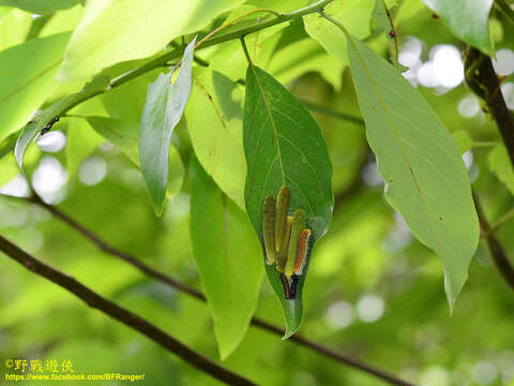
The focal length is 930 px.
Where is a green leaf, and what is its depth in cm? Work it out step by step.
Position in the image: (417, 163)
Edge pixels: (352, 36), (466, 277)
Size in pixels = √((466 − 352)² + (277 − 36)²) = 267 px
Actual size ≈ 11.5 cm
Depth = focal length × actual size ÷ size in pixels = 930 × 11.5 ÷ 267 = 40.1 cm
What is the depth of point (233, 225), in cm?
55.1
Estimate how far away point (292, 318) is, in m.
0.418
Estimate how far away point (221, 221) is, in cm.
55.2
